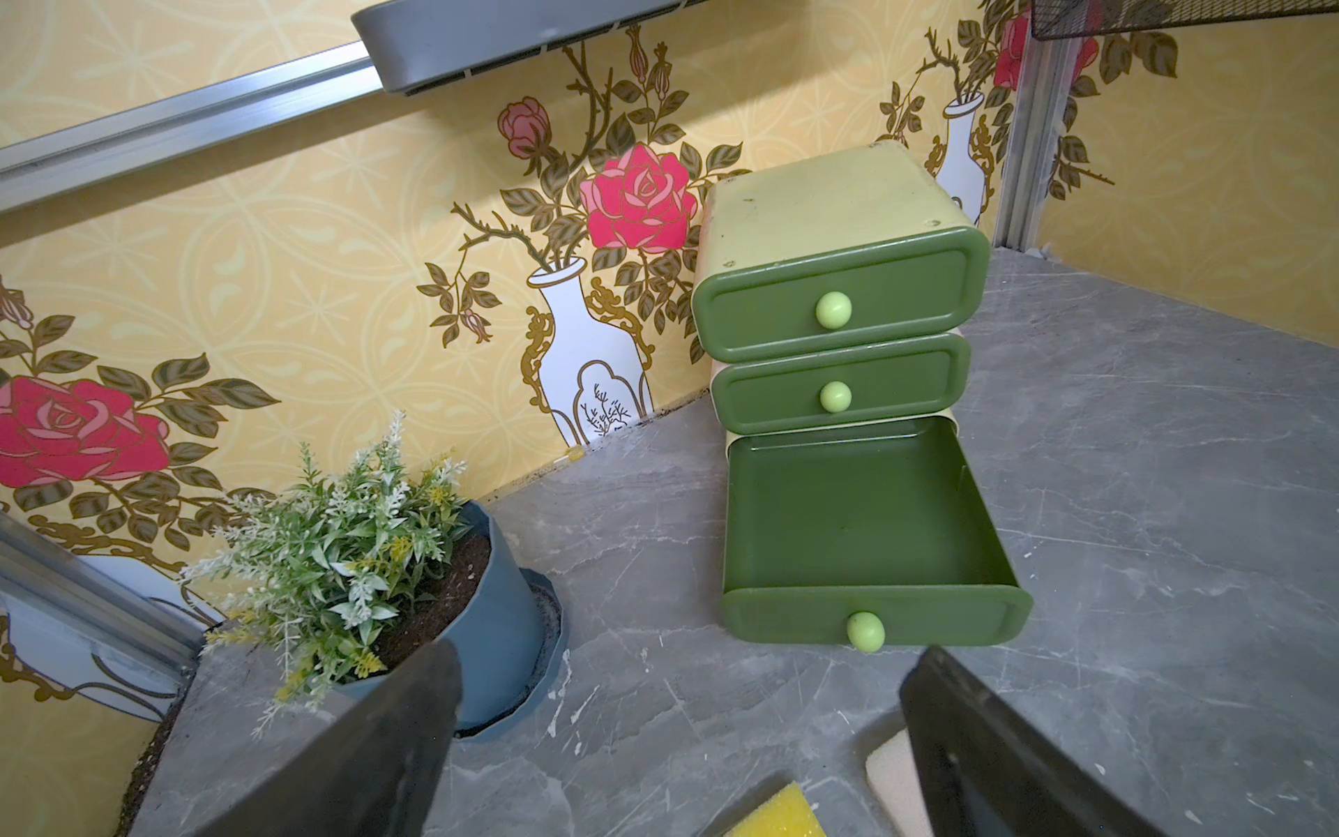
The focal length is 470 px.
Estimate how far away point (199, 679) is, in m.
0.469
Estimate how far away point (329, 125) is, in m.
0.379
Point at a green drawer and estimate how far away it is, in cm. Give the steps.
Position in the image: (899, 376)
Opposite edges: (837, 348), (848, 422)
Size in the image = √((848 − 837)² + (422 − 348)²) = 75 px
Physical size ≈ 5.6 cm
Distance = focal length × physical size ÷ size in the image = 470 × 5.6 ÷ 75 = 35.1 cm
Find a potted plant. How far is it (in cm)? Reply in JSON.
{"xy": [374, 565], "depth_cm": 28.0}
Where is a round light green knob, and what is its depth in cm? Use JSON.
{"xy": [862, 626], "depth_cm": 30.3}
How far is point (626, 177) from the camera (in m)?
0.487
